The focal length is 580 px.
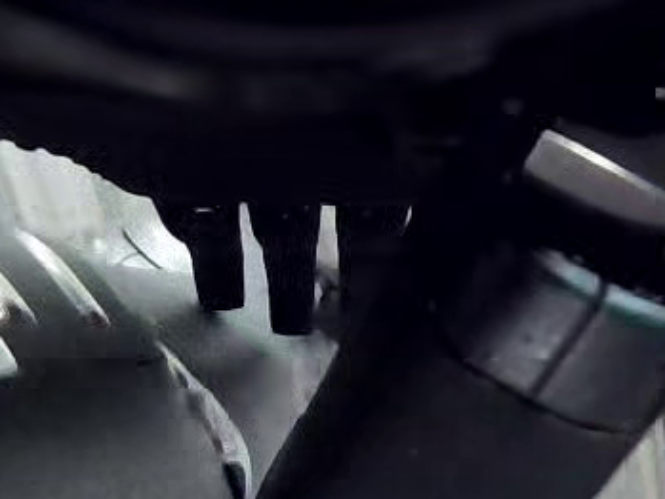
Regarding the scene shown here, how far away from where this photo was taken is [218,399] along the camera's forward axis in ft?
0.387

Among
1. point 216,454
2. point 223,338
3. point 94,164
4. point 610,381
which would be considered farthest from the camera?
point 223,338

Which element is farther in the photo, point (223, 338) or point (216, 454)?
point (223, 338)

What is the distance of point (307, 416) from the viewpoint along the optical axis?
78mm

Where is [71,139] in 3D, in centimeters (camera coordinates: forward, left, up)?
(7.1, 2.9, 1.2)

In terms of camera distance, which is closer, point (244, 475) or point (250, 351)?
point (244, 475)

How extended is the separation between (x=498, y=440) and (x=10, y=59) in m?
0.065

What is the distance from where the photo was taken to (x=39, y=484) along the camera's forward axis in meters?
0.083

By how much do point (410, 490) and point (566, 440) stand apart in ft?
0.063

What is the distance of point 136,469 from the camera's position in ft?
0.315

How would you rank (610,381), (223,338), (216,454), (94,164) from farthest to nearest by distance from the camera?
(223,338) → (216,454) → (94,164) → (610,381)

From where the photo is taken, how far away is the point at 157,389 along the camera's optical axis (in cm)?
10.7

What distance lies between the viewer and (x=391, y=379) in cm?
6.5

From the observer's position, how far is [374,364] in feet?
0.222

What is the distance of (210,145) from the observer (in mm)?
66

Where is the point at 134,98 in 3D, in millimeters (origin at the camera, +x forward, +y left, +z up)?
(62, 19, 14)

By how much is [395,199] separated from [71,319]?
63 mm

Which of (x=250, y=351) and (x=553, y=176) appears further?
(x=250, y=351)

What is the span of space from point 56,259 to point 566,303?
96 millimetres

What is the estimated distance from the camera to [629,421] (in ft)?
0.184

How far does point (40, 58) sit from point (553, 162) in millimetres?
51

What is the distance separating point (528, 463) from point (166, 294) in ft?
0.315

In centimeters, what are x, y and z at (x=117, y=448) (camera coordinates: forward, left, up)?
(9.5, 3.6, -3.3)
